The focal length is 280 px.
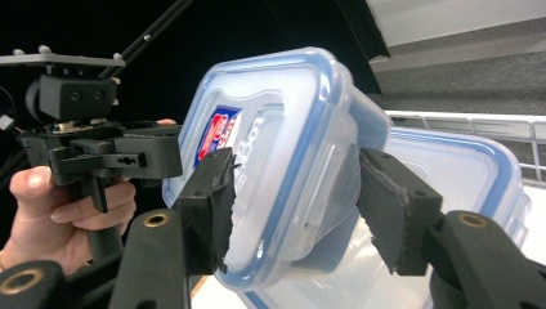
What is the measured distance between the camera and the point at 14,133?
862 mm

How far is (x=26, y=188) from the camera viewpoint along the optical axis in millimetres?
172

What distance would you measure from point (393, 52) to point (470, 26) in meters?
0.443

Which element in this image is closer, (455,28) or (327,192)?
(327,192)

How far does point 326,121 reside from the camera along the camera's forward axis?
0.092m

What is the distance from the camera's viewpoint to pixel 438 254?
67 mm

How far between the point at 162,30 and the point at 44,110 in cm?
96.5

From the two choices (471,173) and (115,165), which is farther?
(115,165)

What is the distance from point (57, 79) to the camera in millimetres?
210

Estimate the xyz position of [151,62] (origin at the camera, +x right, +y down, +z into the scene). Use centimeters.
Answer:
(-45.9, -34.8, 105.6)

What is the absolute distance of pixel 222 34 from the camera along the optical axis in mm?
1178

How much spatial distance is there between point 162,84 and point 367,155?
1.136 m

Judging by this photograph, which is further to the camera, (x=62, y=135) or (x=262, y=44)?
(x=262, y=44)

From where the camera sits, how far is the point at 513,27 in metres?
1.307

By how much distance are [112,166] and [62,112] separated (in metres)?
0.096

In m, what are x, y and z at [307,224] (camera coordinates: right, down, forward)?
(0.012, 0.025, 0.100)

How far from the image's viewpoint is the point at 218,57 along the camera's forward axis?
47.05 inches

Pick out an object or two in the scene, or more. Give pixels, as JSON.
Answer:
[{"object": "container", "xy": [283, 160]}]
